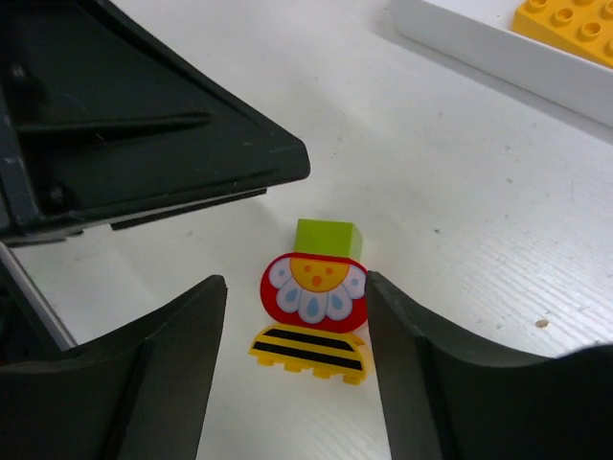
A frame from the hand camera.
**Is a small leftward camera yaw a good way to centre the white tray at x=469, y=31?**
no

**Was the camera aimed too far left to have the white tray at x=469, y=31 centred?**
yes

